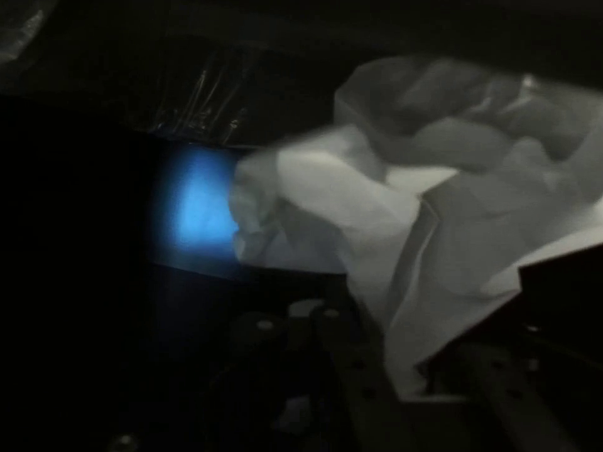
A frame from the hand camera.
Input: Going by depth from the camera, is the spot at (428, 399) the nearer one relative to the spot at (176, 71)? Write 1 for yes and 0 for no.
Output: 1
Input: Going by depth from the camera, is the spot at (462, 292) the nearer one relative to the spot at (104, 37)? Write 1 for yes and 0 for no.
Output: 1
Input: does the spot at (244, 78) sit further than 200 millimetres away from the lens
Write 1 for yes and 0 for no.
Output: 1
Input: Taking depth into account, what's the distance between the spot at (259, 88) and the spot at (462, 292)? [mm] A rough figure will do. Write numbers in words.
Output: Three hundred fifteen millimetres
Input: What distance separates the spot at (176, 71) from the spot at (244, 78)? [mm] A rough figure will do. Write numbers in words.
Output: Fifty-eight millimetres
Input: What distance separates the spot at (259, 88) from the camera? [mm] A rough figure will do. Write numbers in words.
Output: Four hundred millimetres
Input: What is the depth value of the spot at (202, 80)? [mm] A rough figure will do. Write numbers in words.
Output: Three hundred ninety-two millimetres
